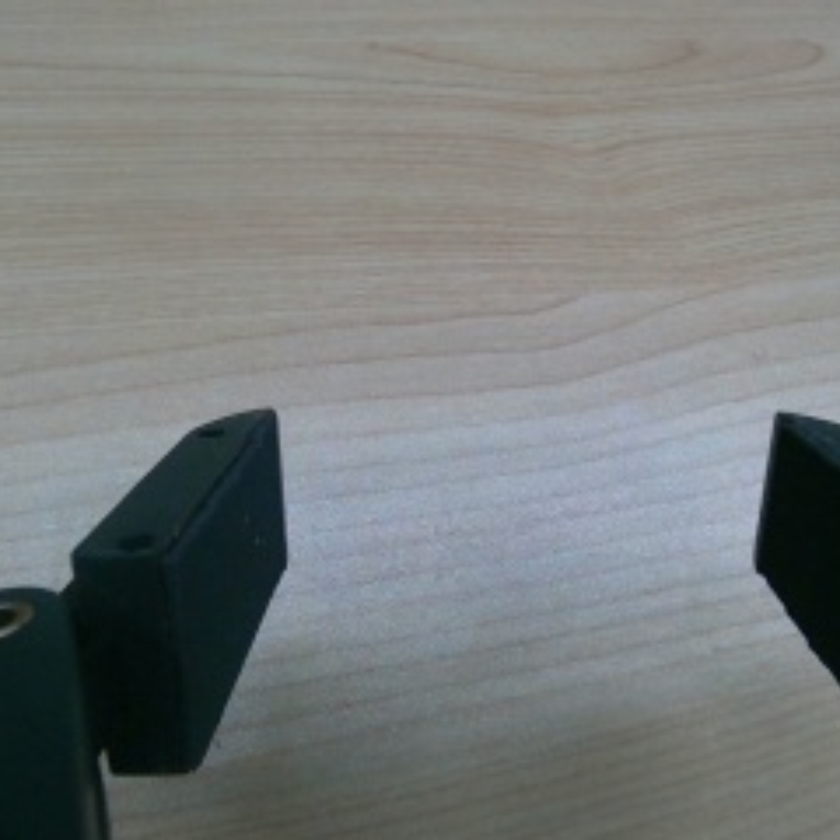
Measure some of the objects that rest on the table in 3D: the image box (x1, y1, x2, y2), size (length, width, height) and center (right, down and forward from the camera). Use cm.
- black plastic object: [66, 413, 287, 774]; [4.5, 1.6, 5.0]; [-2.7, 2.4, 10.1] cm

